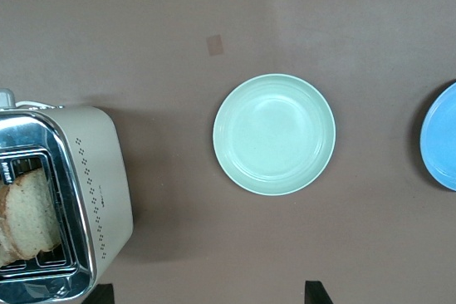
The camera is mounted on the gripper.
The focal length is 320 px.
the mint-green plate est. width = 19.9cm
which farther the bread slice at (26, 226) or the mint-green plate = The mint-green plate
